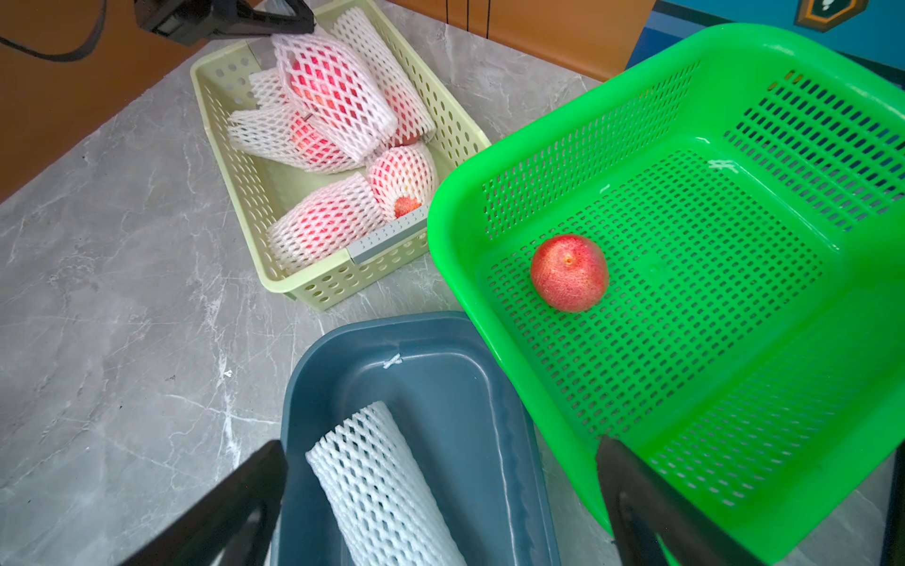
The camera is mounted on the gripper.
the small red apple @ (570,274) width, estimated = 6.1 centimeters.
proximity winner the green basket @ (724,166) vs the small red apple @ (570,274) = The small red apple.
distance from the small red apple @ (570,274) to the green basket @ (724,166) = 24.0 centimeters.
